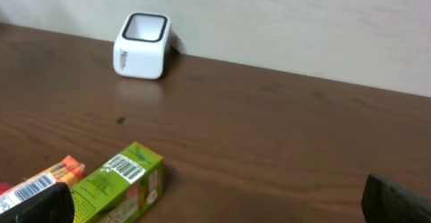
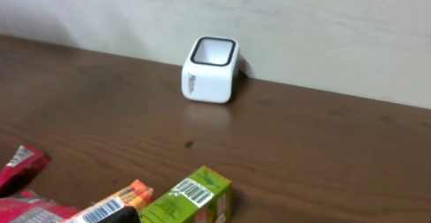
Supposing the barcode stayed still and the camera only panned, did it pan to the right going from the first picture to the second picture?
no
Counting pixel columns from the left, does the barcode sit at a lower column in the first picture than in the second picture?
yes
